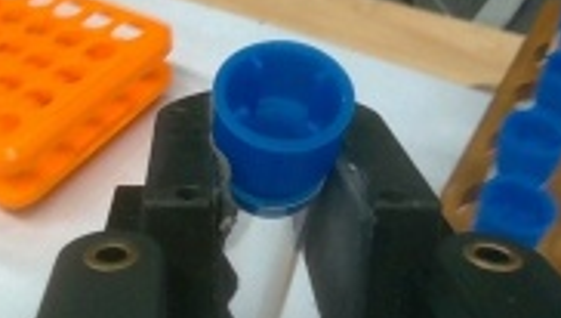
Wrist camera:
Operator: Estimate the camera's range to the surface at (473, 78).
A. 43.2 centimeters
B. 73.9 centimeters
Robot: A
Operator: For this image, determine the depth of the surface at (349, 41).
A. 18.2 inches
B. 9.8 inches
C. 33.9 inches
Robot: A
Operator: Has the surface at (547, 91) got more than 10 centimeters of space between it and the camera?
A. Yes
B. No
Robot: A
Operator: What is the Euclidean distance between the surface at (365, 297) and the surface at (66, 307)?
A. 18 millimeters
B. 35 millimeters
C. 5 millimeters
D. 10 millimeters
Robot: B
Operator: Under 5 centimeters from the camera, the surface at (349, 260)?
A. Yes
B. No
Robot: B
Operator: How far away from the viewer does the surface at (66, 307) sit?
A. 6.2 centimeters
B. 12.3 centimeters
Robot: A
